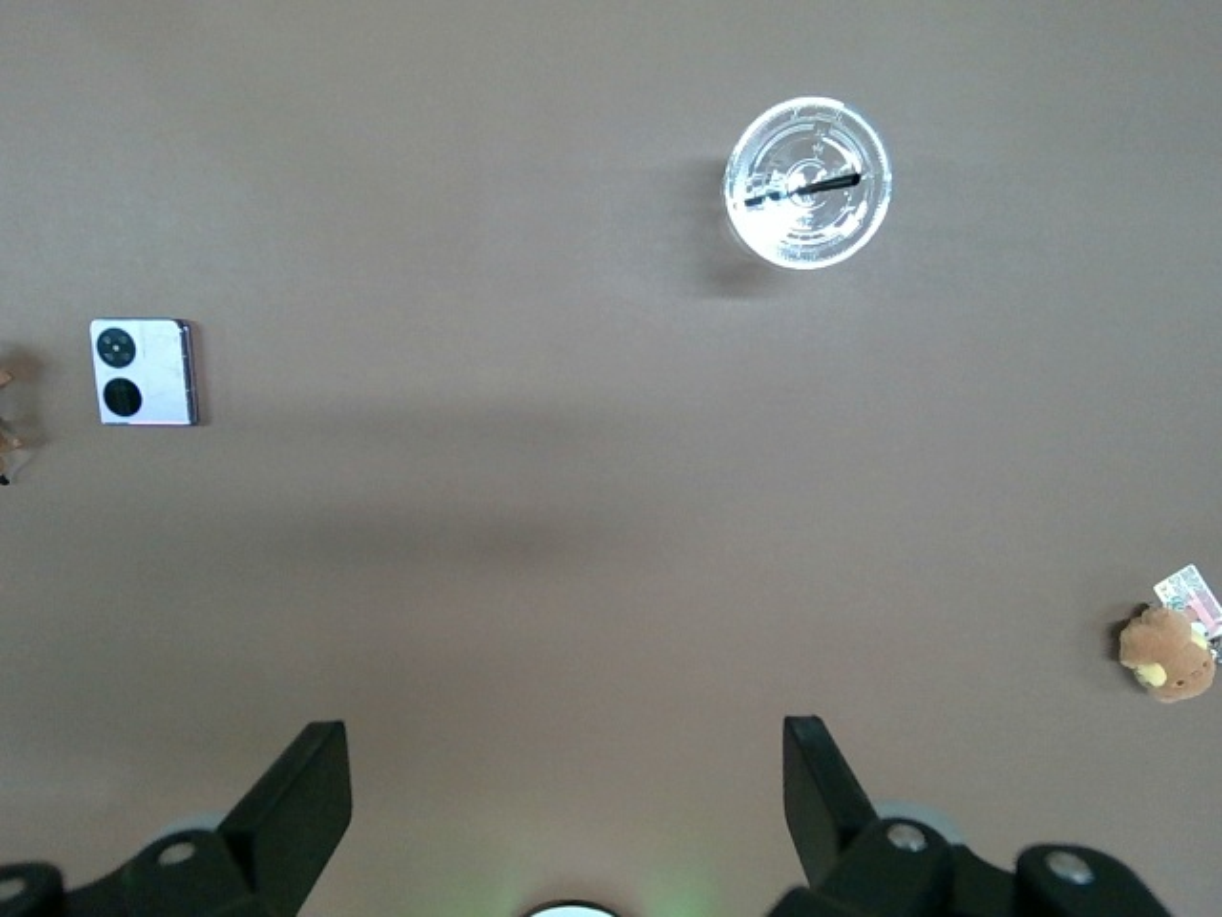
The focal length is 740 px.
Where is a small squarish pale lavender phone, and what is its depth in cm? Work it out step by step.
Pixel: (142, 354)
Edge pixels: (140, 320), (148, 425)
Span in pixels = √((148 - 140)² + (425 - 320)²) = 105 px
Real span ≈ 8.4 cm
Distance = focal length · real span / span in pixels = 740 · 8.4 / 105 = 59.2 cm
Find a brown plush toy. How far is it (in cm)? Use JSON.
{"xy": [1169, 658], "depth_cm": 58.9}
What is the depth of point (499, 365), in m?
0.596
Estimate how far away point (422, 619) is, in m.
0.642
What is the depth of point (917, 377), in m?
0.585
